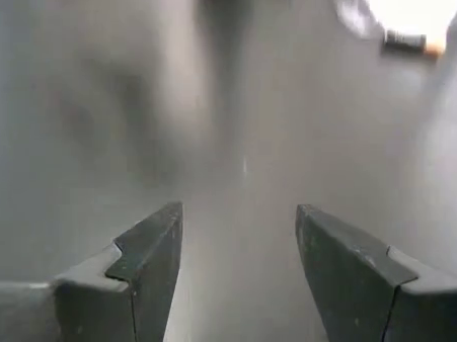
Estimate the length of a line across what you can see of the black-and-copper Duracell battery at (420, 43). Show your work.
Real size: about 5.8 cm
Endpoints: (384, 38), (445, 48)
Size in pixels = sqrt((445 - 384)^2 + (48 - 38)^2) = 62 px
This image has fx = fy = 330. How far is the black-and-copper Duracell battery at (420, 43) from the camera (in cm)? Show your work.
Depth = focal length * real size / size in pixels = 330 * 5.8 / 62 = 30.9 cm
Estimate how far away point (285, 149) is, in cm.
24.4
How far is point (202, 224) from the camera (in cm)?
21.0
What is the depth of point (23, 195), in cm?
22.9
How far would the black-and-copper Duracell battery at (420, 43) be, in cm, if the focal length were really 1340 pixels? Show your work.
Depth = focal length * real size / size in pixels = 1340 * 5.8 / 62 = 125.4 cm
